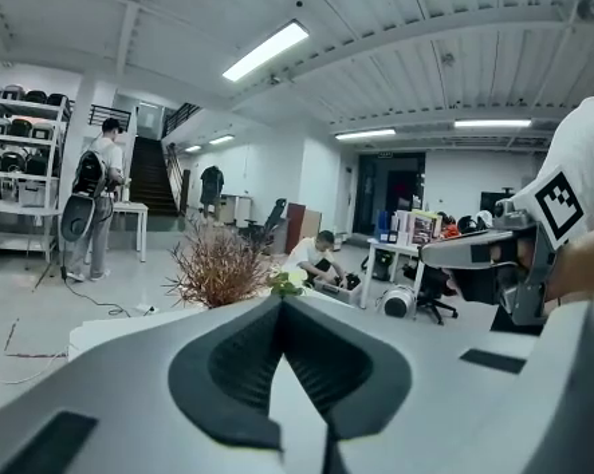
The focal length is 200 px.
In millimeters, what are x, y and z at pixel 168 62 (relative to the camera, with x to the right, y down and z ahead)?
(-1748, -2344, 1782)

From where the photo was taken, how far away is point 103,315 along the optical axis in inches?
46.53

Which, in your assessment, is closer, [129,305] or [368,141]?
[129,305]

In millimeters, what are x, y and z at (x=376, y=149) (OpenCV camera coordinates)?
(1878, -1974, 4272)

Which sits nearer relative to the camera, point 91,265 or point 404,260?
point 91,265

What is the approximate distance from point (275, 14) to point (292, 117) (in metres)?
2.391

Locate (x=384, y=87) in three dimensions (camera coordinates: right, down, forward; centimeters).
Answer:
(130.7, -206.2, 229.8)

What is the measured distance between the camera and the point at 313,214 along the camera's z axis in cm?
382.4

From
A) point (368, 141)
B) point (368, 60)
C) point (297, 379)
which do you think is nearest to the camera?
point (297, 379)

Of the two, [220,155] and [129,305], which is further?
[220,155]

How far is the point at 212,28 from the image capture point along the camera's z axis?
4.257ft

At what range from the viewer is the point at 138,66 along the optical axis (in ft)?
5.711

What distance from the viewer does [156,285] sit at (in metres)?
1.845

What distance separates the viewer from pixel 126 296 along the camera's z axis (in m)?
1.500

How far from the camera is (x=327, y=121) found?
145.38 inches

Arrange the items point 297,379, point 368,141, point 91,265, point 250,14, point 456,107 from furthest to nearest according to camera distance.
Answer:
point 368,141, point 456,107, point 91,265, point 250,14, point 297,379

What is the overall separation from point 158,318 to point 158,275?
2.101 metres

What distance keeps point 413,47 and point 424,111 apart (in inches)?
62.35

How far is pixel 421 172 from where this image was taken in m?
3.969

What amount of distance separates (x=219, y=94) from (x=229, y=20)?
176.8cm

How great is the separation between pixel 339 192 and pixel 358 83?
94.65 inches

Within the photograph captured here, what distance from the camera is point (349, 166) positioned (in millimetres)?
4541

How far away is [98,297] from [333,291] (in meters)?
2.166
